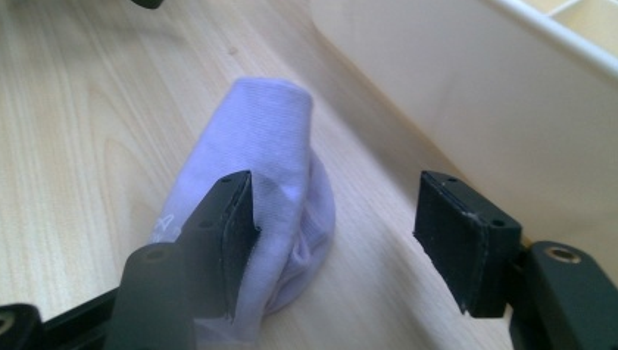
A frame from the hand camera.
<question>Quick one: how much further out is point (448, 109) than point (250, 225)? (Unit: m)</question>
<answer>0.034 m.</answer>
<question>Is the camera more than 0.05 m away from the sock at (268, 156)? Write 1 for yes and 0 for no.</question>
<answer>1</answer>
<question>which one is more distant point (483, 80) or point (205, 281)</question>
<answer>It would be point (483, 80).</answer>
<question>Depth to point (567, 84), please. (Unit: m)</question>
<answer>0.074 m or so.</answer>
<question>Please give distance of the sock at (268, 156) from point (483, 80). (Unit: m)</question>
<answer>approx 0.069 m</answer>
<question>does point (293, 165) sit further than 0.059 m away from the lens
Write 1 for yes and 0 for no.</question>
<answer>1</answer>
